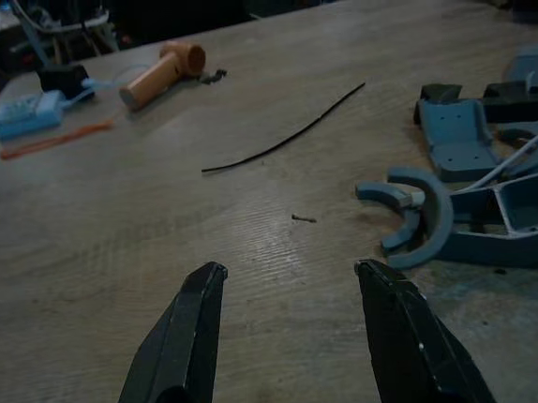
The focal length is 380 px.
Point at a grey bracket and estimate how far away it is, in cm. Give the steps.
Location: (458, 136)
Edges: (428, 145), (487, 129)
Span in pixels = √((487 − 428)² + (145 − 129)²) = 61 px
True span ≈ 4.3 cm
Distance from the camera = focal length × true span ÷ span in pixels = 380 × 4.3 ÷ 61 = 26.8 cm
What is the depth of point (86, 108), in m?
0.440
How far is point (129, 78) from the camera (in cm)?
48.6
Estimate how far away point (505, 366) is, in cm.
17.1
